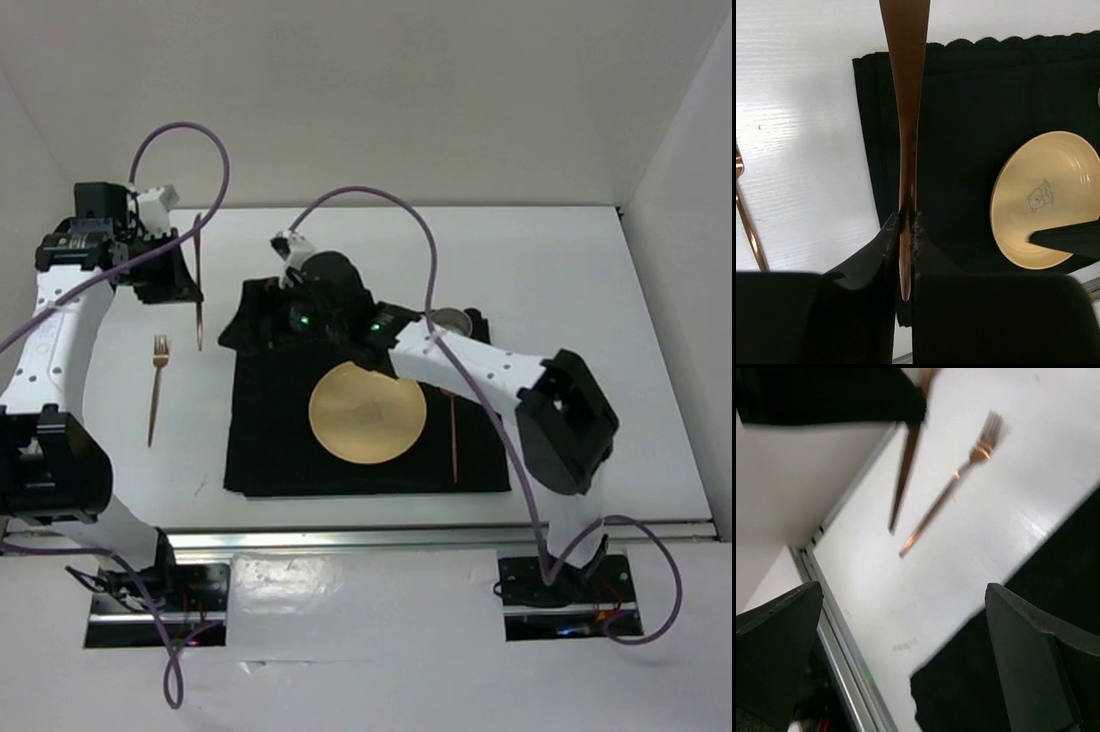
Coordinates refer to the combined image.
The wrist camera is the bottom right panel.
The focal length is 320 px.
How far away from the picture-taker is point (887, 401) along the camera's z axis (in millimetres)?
155

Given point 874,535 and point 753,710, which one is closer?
point 753,710

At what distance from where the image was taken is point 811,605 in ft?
0.449

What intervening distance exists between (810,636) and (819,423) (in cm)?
9.9

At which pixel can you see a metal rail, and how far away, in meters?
(843,656), 0.470 meters

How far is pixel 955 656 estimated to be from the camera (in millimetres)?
344

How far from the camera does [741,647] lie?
83 mm

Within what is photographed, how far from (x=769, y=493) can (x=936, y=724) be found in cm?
44.1

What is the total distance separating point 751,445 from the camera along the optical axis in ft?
1.529

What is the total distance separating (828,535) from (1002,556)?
33.1cm

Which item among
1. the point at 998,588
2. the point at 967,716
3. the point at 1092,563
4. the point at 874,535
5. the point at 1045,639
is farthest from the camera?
the point at 874,535

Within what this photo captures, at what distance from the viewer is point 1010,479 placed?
14.18 inches

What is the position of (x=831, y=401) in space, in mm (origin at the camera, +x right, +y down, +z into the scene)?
(-41, -70, 146)

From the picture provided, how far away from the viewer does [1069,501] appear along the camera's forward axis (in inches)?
12.36

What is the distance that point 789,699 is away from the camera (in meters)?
0.114

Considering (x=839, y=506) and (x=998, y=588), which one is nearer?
(x=998, y=588)

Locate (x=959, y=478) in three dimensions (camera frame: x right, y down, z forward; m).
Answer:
(0.053, -0.092, 0.405)

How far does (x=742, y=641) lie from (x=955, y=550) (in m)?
0.317
